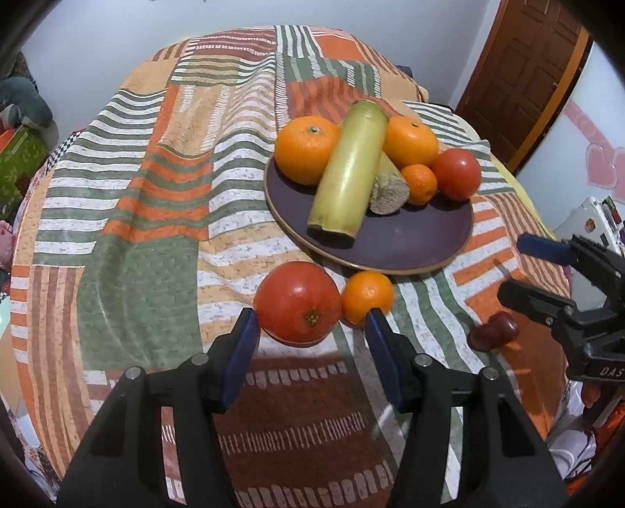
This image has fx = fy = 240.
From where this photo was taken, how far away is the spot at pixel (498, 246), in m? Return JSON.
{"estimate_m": 0.190}
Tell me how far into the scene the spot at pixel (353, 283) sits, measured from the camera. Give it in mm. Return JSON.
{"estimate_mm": 135}
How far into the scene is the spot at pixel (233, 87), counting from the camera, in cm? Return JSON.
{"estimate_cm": 30.9}
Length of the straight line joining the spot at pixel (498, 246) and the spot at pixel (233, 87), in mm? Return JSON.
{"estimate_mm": 429}
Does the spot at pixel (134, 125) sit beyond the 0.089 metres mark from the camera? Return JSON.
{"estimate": true}
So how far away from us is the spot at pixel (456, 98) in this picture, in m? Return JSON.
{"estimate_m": 1.558}
